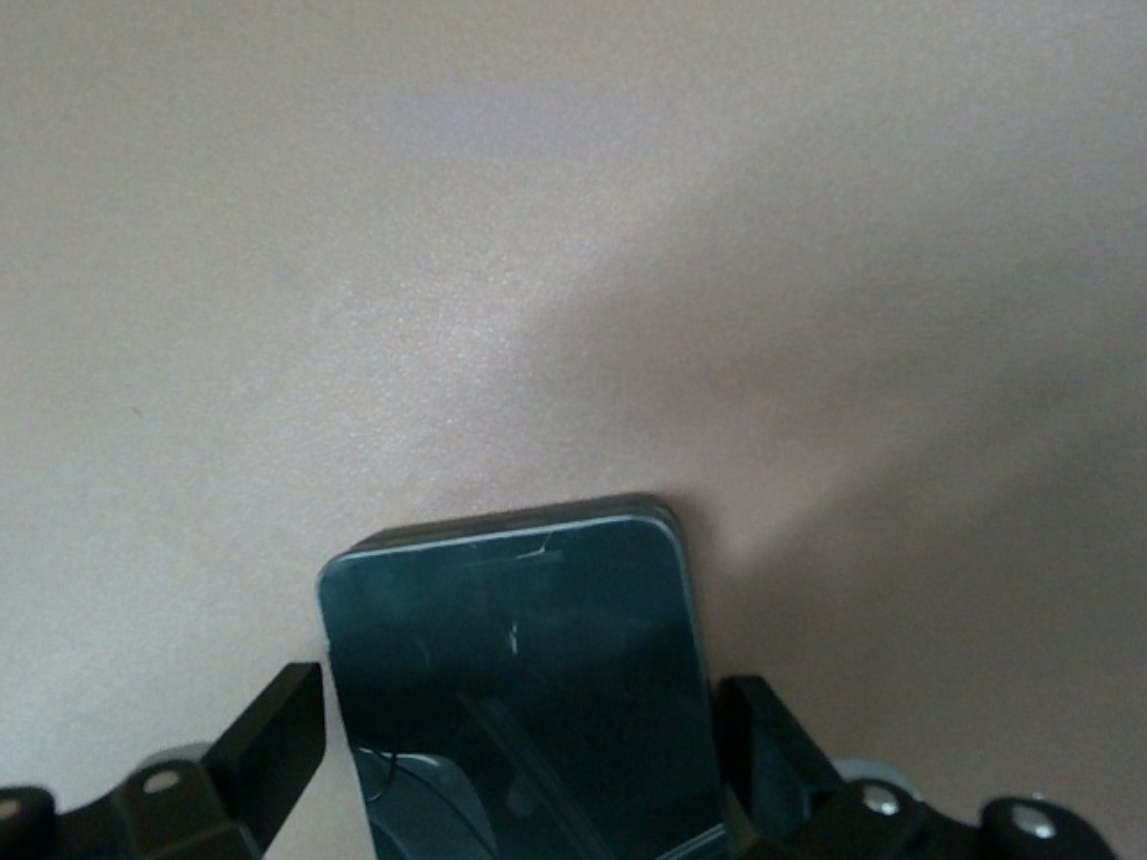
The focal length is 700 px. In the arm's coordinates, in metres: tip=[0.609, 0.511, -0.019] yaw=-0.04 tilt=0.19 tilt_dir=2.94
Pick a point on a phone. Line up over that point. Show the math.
Phone: at (520, 681)
Spot straight below the gripper: (532, 685)
Gap right in the picture ~ 0.004 m
Gap up in the picture ~ 0.014 m
Picture right, in the arm's axes = (cos(yaw), sin(yaw)) = (cos(-0.04), sin(-0.04)) = (0.999, -0.040)
Picture up, in the arm's axes = (-sin(yaw), cos(yaw)) = (0.040, 0.999)
Move = gap right * picture right + gap up * picture up = 0.004 * (0.999, -0.040) + 0.014 * (0.040, 0.999) = (0.005, 0.014) m
Target = tip + move = (0.609, 0.511) + (0.005, 0.014) = (0.614, 0.525) m
Distance to move = sqrt(0.005**2 + 0.014**2) = 0.015 m
Lined up to begin with (within 0.02 m)? 0.015 < 0.02, so yes
